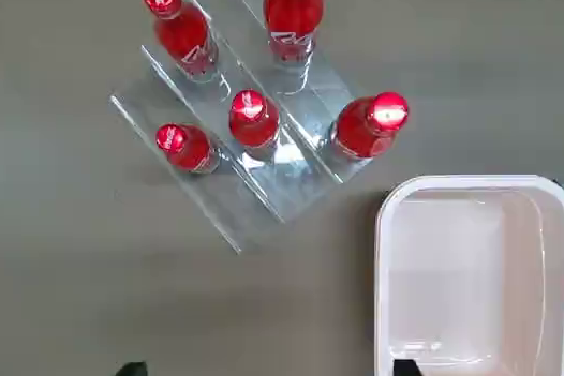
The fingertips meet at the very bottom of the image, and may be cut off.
> What's the left-right separation from the fingertips to the pink basket near x=384, y=302?
A: 11.0cm to the right
B: 11.0cm to the left
A
> Along the gripper's forward direction, how far do the fingertips have left to the pink basket near x=384, y=302?
A: 32.9cm
B: 16.8cm
C: 8.6cm
D: 64.5cm
A
